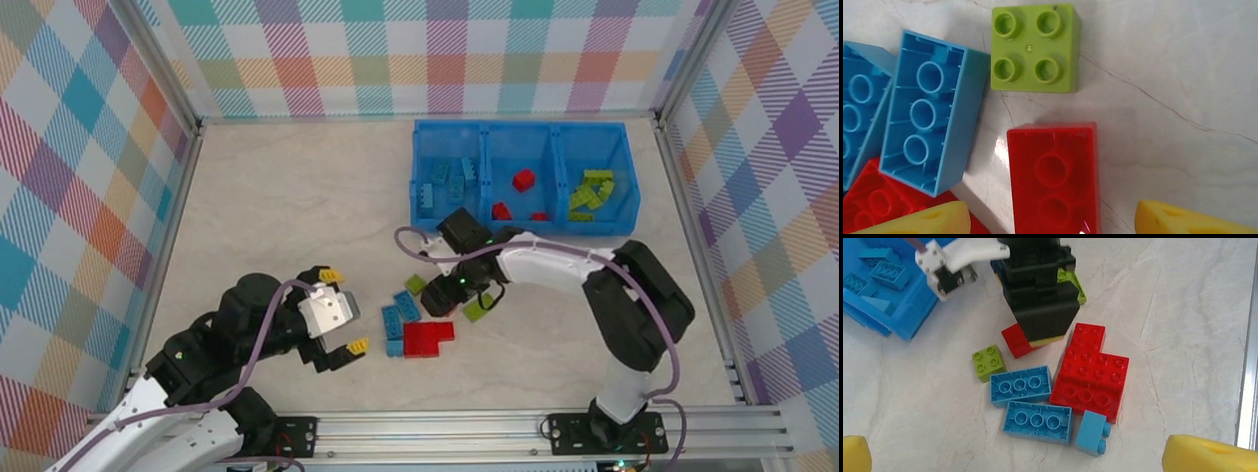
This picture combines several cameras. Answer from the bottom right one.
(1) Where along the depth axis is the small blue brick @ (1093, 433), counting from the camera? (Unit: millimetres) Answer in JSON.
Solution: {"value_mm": 252}
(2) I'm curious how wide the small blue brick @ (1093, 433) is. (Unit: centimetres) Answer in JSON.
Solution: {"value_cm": 2.4}
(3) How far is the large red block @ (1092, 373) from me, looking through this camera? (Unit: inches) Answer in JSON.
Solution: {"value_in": 11.4}
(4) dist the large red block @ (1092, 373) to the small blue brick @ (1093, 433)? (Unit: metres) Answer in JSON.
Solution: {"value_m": 0.062}
